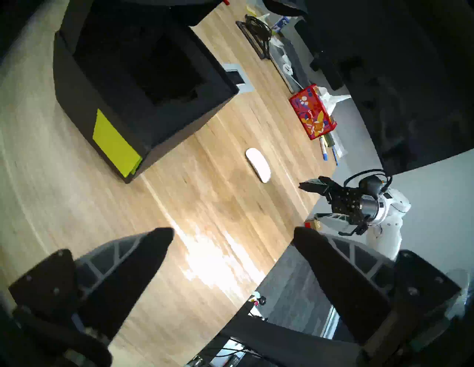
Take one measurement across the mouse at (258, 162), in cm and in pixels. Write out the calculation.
Real span ≈ 11.7 cm
Edge pixels: (249, 148), (269, 180)
Span in the image = √((269 - 249)² + (180 - 148)²) = 38 px
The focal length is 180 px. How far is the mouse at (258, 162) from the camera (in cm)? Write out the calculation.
Depth = focal length × real span / span in the image = 180 × 11.7 / 38 = 55.4 cm
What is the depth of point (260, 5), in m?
1.057
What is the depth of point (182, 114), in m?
0.244
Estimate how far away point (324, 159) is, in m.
0.913
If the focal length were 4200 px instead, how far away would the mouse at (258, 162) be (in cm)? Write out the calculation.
Depth = focal length × real span / span in the image = 4200 × 11.7 / 38 = 1293.2 cm
